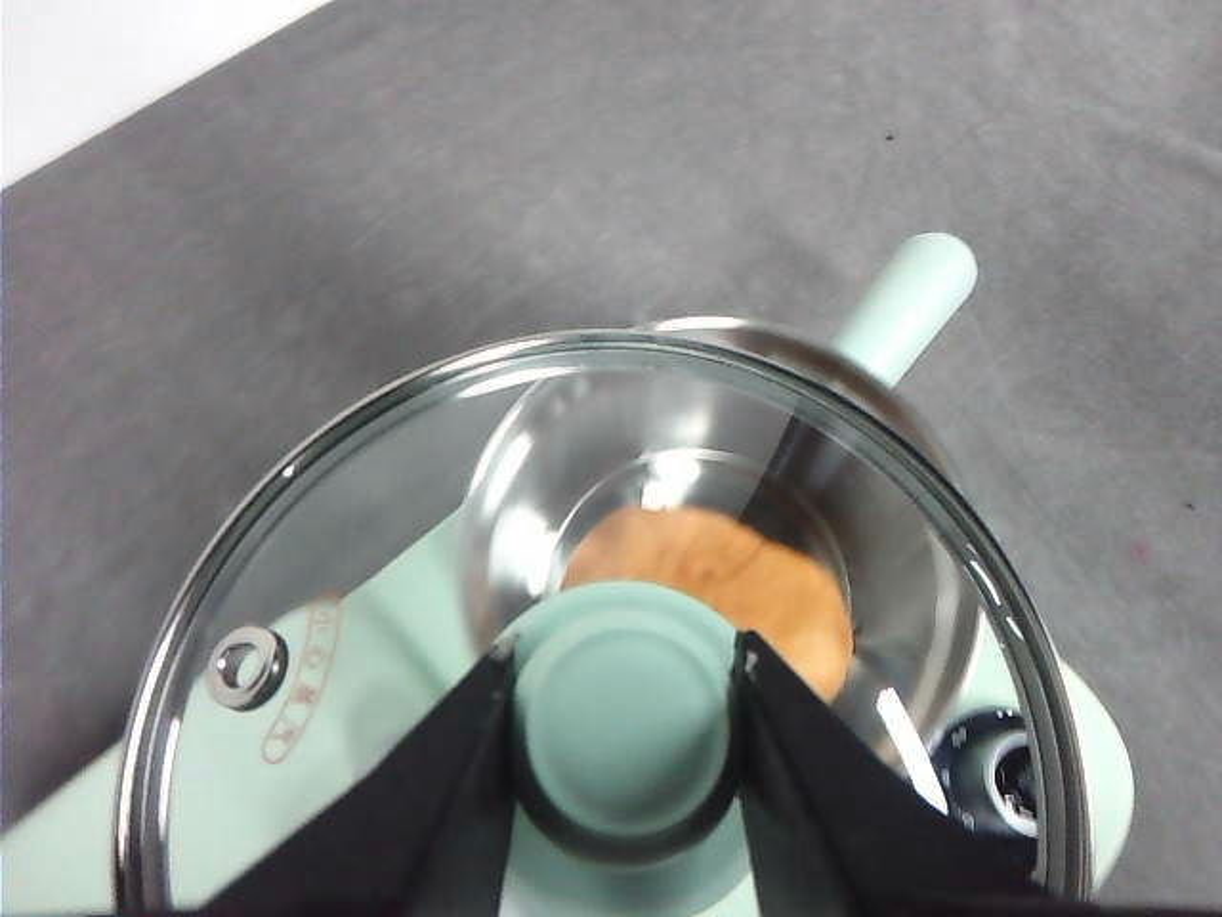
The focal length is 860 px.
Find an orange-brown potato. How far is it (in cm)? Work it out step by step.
Pixel: (736, 579)
Opposite edges: (593, 527), (852, 640)
Size in the image = √((852 - 593)² + (640 - 527)²) = 283 px
Physical size ≈ 5.6 cm
Distance from the camera = focal length × physical size / size in the image = 860 × 5.6 / 283 = 17.0 cm
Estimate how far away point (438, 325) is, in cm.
44.0
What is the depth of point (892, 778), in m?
0.083
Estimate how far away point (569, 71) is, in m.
0.506
